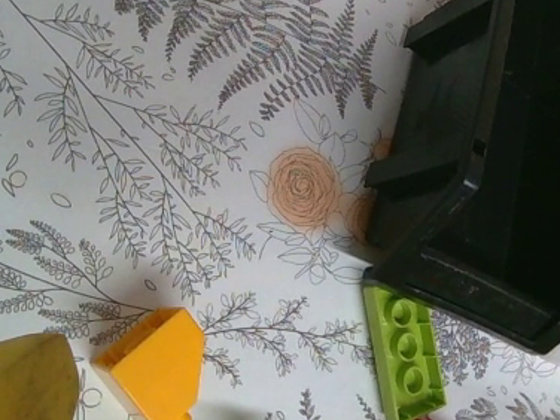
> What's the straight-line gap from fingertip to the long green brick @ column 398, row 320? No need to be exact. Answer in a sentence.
The long green brick @ column 398, row 320 is located 20 cm from the end effector's fingertips.
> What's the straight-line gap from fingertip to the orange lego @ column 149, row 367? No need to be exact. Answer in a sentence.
The orange lego @ column 149, row 367 is located 13 cm from the end effector's fingertips.
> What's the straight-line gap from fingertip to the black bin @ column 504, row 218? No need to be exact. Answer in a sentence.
The black bin is located 27 cm from the end effector's fingertips.
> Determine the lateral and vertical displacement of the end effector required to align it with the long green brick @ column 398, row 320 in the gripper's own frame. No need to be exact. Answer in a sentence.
The in-plane displacement from the gripper axis to the long green brick @ column 398, row 320 amounts to 2 cm right and 13 cm down.
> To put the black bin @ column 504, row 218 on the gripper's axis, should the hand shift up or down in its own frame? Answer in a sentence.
To aim directly at the black bin @ column 504, row 218, the end effector must shift, in its own frame, down.
